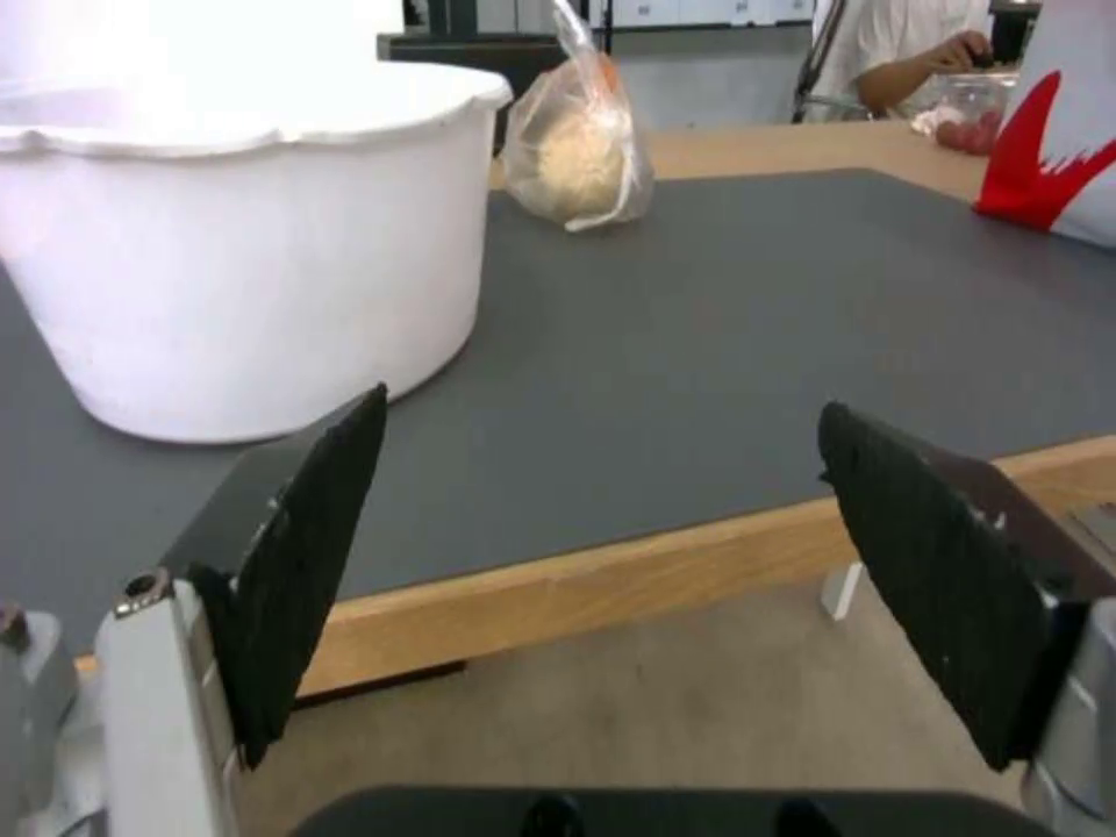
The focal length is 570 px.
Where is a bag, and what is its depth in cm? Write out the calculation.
Position in the image: (579, 172)
Edges: (506, 141), (625, 98)
Span in pixels = √((625 − 506)² + (141 − 98)²) = 127 px
Actual span ≈ 9.2 cm
Distance from the camera = focal length × actual span ÷ span in pixels = 570 × 9.2 ÷ 127 = 41.3 cm
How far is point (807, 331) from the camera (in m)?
0.312
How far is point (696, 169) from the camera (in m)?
0.622
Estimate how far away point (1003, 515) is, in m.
0.086
